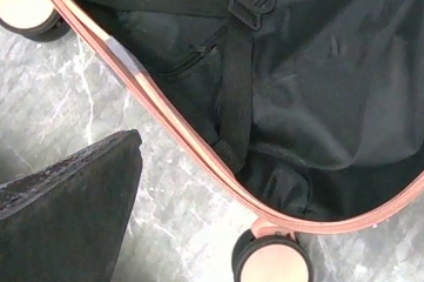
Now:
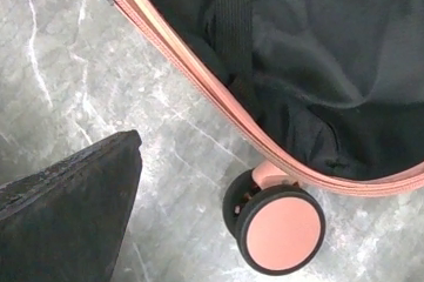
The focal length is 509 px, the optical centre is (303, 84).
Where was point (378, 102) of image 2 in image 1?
[363, 162]
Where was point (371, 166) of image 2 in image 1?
[343, 211]
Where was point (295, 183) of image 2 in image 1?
[287, 235]
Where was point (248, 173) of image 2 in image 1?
[250, 228]
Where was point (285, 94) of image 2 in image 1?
[283, 159]
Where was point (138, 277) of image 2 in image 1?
out of view
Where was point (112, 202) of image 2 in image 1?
on the gripper
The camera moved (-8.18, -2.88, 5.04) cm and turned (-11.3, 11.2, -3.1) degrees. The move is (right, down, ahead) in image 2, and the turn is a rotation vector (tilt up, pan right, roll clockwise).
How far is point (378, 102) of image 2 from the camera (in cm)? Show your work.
Same point in image 1: (363, 162)
Lens distortion: small
With the camera's turn undone = (363, 162) rotated by (11.3, -11.2, 3.1) degrees = (261, 61)
Parallax in x = 261 − 378 = -117 px
Pixels from centre = 261 − 303 = -42 px
Depth = (focal length × move right − pixels from centre × move ahead) ÷ parallax = (509 × (-8.18) − (-42) × 5.04) ÷ (-117) = (-4163.62 − (-211.68)) ÷ (-117) = -3951.94 ÷ (-117) = 33.8 cm
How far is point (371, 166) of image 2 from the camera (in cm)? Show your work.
Same point in image 1: (343, 211)
Lens distortion: small
With the camera's turn undone = (343, 211) rotated by (11.3, -11.2, 3.1) degrees = (239, 107)
Parallax in x = 239 − 371 = -132 px
Pixels from centre = 239 − 303 = -64 px
Depth = (focal length × move right − pixels from centre × move ahead) ÷ parallax = (509 × (-8.18) − (-64) × 5.04) ÷ (-132) = (-4163.62 − (-322.56)) ÷ (-132) = -3841.06 ÷ (-132) = 29.1 cm
